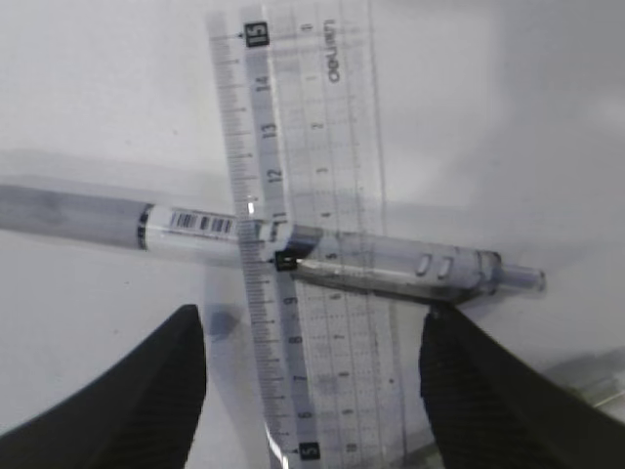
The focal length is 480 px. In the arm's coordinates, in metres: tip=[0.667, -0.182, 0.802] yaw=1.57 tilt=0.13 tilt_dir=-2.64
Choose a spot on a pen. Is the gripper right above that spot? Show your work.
Pen: pixel (99, 220)
Where the gripper would land: (310, 311)
Gap right in the picture ≈ -0.050 m
Gap up in the picture ≈ 0.025 m
Picture right, in the arm's axes = (cos(yaw), sin(yaw)) = (cos(1.57), sin(1.57)) = (0.001, 1.000)
Picture up, in the arm's axes = (-sin(yaw), cos(yaw)) = (-1.000, 0.001)
Move = gap right × picture right + gap up × picture up = -0.050 × (0.001, 1.000) + 0.025 × (-1.000, 0.001) = (-0.025, -0.050) m
Goal = tip + move = (0.667, -0.182) + (-0.025, -0.050) = (0.642, -0.232) m
Distance to move = √((-0.025)² + (-0.050)²) = 0.056 m
Lined up (within 0.02 m)? 0.056 ≥ 0.02, so no
